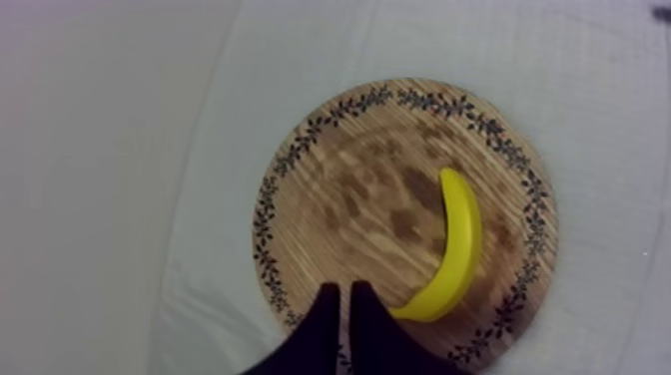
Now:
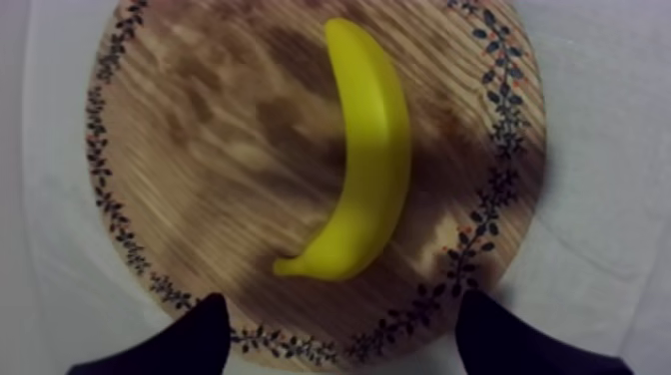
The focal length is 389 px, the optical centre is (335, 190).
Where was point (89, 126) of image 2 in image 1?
[260, 202]
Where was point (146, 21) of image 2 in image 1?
[319, 142]
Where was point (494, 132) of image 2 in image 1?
[528, 240]
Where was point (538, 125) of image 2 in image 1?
[553, 237]
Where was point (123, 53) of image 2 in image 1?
[298, 159]
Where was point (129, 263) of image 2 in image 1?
[271, 302]
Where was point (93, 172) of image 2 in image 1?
[257, 234]
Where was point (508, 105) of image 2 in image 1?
[537, 224]
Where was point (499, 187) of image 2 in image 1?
[528, 271]
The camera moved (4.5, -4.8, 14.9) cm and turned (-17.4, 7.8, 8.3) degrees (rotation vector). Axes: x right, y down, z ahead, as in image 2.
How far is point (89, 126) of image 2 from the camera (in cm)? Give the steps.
Match in image 1: (260, 202)
Lens distortion: too large to triangulate
Depth ~ 25.9 cm
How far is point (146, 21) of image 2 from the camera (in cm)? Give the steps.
Match in image 1: (319, 142)
Lens distortion: too large to triangulate
Depth ~ 22.9 cm
